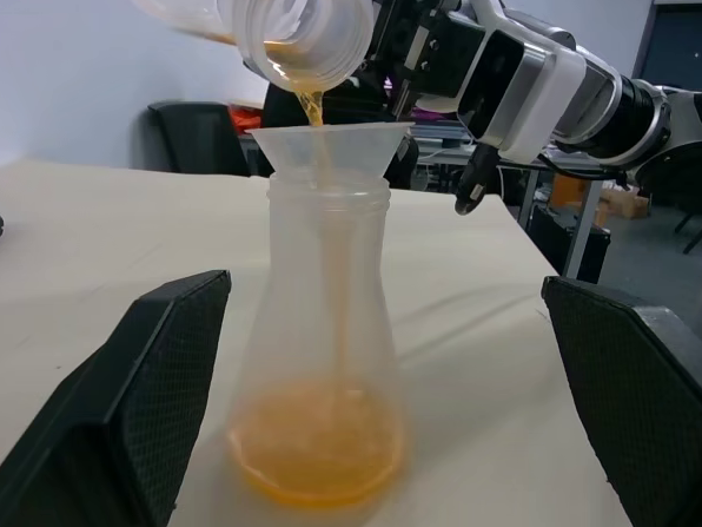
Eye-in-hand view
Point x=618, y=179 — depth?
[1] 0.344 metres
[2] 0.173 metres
[1] 0.344 metres
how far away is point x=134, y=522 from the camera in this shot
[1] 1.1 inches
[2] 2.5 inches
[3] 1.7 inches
[2] 2.5 inches
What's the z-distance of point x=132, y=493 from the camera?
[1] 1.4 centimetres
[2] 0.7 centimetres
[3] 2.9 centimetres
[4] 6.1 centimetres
[4] 6.1 centimetres
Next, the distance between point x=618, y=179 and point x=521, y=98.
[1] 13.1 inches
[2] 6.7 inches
[2] 6.7 inches
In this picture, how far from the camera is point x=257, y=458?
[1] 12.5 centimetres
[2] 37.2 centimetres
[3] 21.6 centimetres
[3] 21.6 centimetres
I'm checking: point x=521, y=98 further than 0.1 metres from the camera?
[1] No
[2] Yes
[2] Yes
